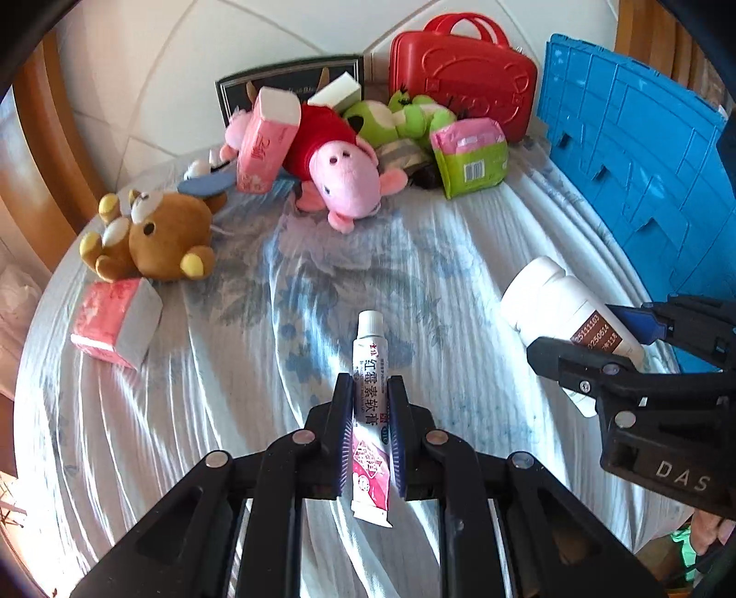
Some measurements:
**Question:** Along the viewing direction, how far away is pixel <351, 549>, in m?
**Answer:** Its depth is about 0.146 meters.

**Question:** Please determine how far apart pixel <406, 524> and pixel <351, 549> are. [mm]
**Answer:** It's about 44 millimeters.

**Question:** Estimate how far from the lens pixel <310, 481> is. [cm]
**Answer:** It's roughly 6.3 centimeters from the lens.

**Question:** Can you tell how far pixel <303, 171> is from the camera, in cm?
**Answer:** Approximately 30.5 centimeters.

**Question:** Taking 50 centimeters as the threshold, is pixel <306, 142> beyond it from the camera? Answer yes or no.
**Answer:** No

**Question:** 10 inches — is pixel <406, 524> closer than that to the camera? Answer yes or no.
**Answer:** Yes

